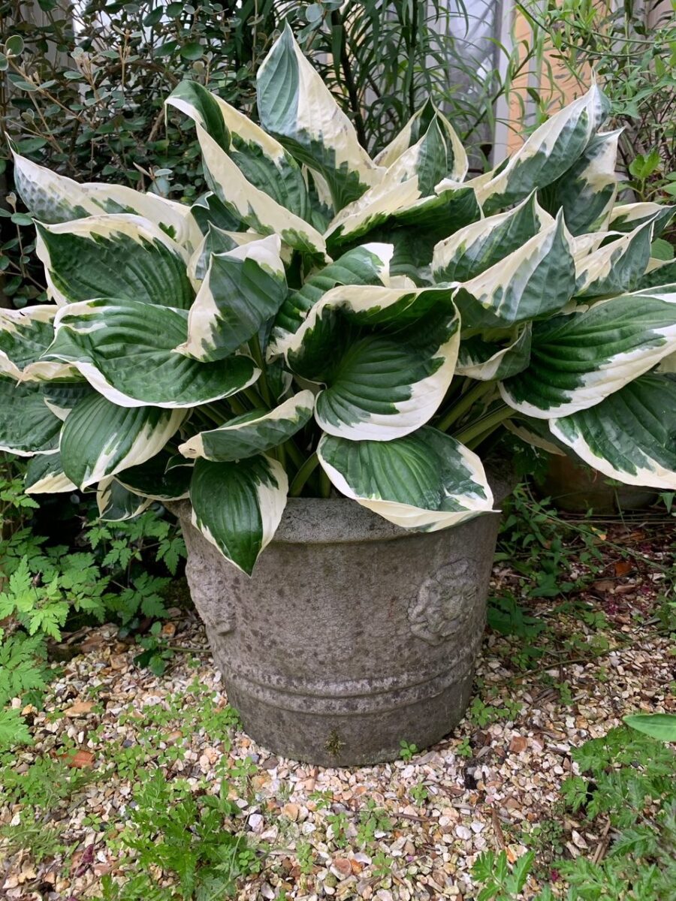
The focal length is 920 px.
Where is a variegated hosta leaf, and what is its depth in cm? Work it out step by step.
Location: (141, 356)
Opposite edges: (55, 323), (246, 387)
Span in pixels = sqrt((246 - 55)**2 + (387 - 323)**2) = 201 px
Actual span ~ 21.2 cm
Distance = focal length * actual span / span in pixels = 920 * 21.2 / 201 = 97.0 cm
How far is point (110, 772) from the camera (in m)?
1.302
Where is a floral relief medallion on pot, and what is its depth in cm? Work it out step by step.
Location: (443, 601)
Opposite edges: (420, 638), (470, 560)
Span in pixels = sqrt((470 - 420)**2 + (638 - 560)**2) = 93 px
Actual span ~ 11.9 cm
Distance = focal length * actual span / span in pixels = 920 * 11.9 / 93 = 117.7 cm
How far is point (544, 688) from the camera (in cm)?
142.7
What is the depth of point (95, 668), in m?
1.575
